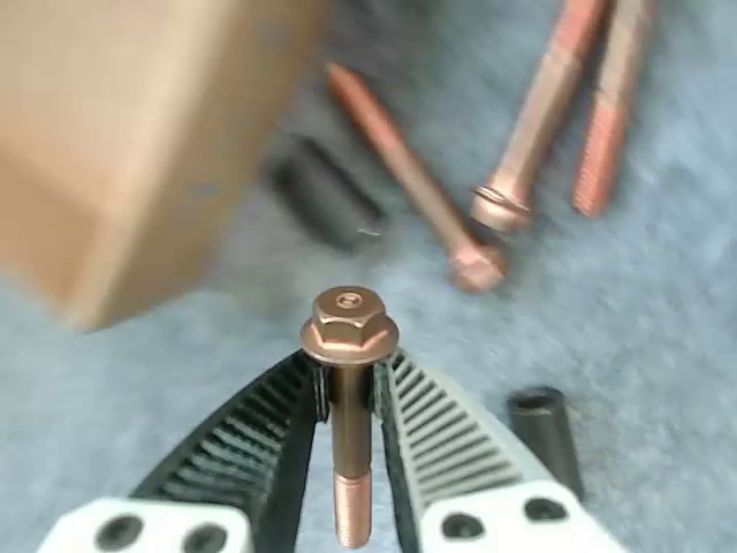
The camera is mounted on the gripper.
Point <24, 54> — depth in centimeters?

17.8

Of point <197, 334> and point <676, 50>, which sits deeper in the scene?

point <197, 334>

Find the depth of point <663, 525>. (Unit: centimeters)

16.1

